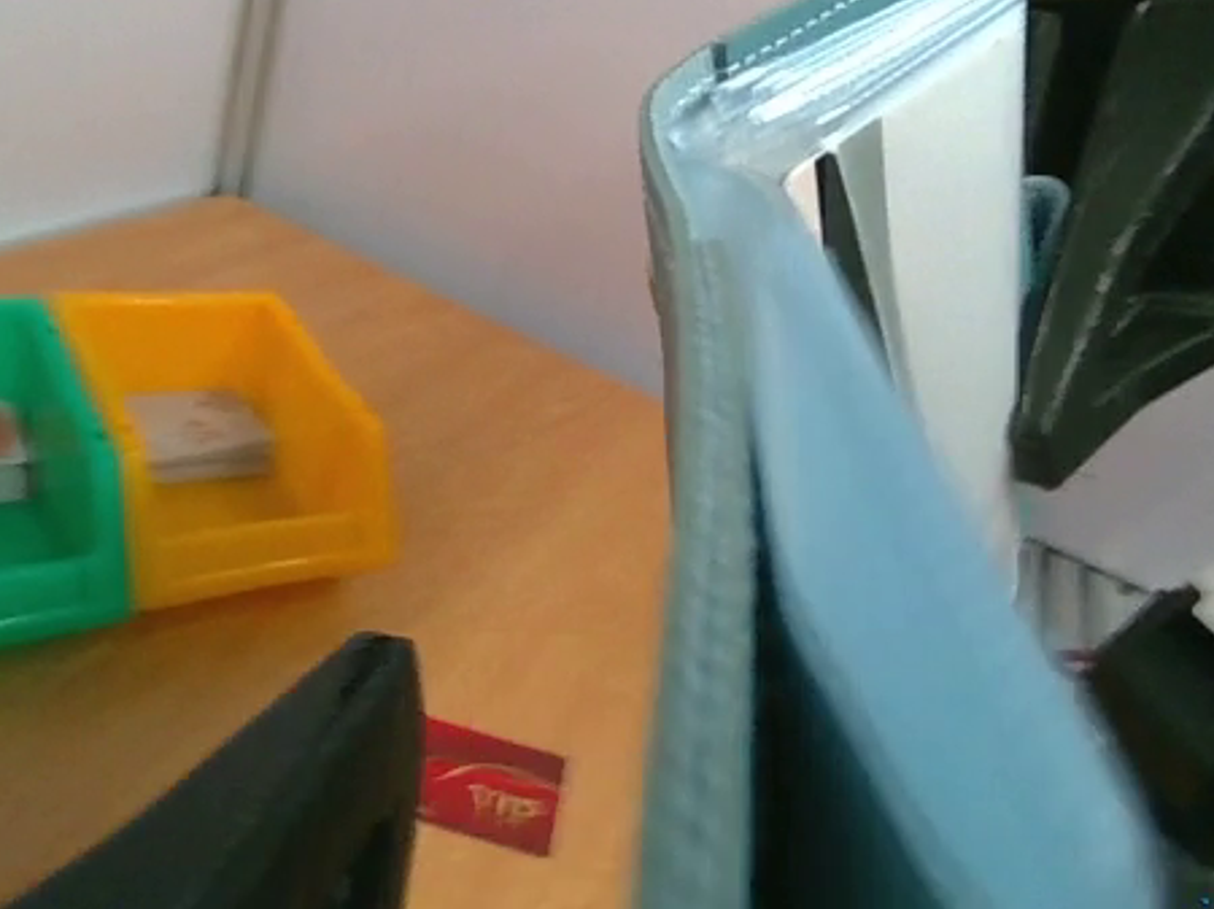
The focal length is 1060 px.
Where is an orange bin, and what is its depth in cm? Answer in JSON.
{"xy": [314, 486], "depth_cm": 55.0}
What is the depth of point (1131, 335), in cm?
17.6
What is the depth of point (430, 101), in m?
0.842
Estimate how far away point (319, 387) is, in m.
0.552
